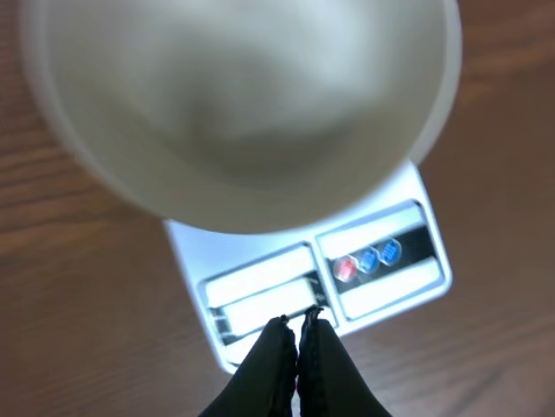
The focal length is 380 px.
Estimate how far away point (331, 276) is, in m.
0.226
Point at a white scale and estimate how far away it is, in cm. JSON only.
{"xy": [358, 264], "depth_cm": 22.8}
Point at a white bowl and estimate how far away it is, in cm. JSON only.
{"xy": [244, 107], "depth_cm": 21.6}
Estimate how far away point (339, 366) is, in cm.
6.9
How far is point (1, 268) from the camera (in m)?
0.226
